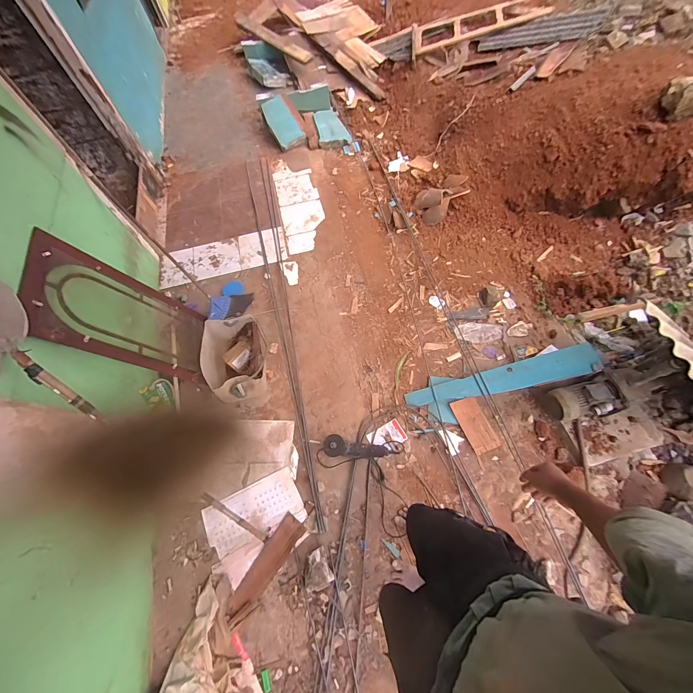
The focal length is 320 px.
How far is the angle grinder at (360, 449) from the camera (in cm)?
143.4
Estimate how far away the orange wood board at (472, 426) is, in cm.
148.9
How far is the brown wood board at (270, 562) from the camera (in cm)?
125.5
